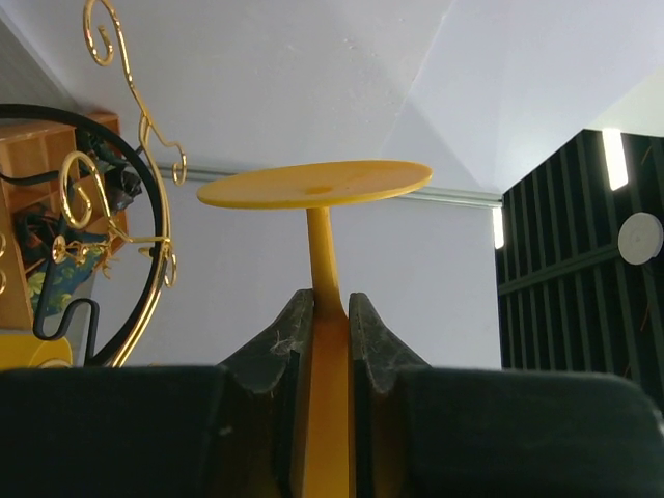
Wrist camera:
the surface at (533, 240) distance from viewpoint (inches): 103.8
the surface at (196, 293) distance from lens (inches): 35.9
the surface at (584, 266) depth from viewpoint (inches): 86.3
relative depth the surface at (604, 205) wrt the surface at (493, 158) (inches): 47.9
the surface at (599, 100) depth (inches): 26.6
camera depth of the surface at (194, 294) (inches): 35.8
